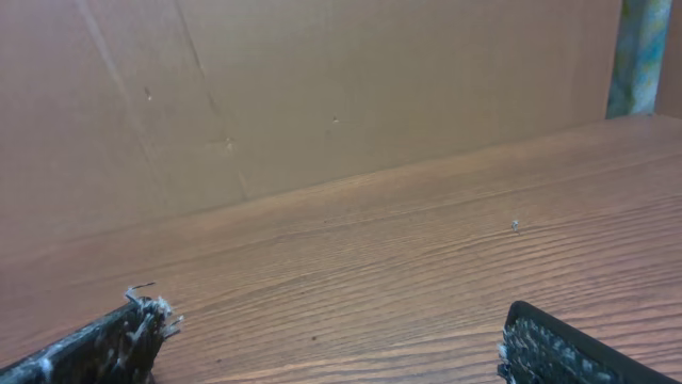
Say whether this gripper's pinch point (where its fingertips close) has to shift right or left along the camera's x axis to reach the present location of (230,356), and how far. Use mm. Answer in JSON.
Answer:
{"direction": "left", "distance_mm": 101}

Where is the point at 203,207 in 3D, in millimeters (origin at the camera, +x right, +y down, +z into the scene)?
(-256, 32, 657)

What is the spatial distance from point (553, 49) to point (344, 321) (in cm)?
54.7

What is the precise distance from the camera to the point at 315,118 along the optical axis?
0.59 meters

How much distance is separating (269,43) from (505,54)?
38.2cm

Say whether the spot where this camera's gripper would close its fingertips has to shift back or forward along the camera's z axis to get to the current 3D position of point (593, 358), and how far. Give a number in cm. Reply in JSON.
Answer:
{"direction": "back", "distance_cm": 3.1}

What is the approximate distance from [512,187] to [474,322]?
0.25 m

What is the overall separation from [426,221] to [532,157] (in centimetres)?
23.1

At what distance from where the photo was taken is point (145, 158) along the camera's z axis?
0.61 meters

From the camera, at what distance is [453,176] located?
1.804 feet

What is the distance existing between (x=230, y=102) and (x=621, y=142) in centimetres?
62.1

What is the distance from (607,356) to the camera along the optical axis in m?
0.06

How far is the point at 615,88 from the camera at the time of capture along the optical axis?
1.940 ft

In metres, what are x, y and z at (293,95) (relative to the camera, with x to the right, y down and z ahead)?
(-0.074, -0.158, 0.576)

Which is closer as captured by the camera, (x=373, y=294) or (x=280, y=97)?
(x=373, y=294)

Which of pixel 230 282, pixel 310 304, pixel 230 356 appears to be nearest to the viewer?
pixel 230 356

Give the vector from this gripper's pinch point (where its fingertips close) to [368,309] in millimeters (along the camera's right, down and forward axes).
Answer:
(30, 82, 244)

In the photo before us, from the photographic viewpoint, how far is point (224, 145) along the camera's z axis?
607 millimetres

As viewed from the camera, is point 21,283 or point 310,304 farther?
point 21,283

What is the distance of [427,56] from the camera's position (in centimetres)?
55.7

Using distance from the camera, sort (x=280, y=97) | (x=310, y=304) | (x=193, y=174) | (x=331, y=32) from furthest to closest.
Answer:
(x=193, y=174)
(x=280, y=97)
(x=331, y=32)
(x=310, y=304)

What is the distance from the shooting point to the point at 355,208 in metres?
0.53

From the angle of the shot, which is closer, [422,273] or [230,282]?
[422,273]

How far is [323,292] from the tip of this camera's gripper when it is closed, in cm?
29.2

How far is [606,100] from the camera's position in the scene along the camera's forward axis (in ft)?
1.97

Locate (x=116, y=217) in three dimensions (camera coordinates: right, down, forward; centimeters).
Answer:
(-42.4, 5.1, 65.9)

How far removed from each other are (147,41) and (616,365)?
0.64m
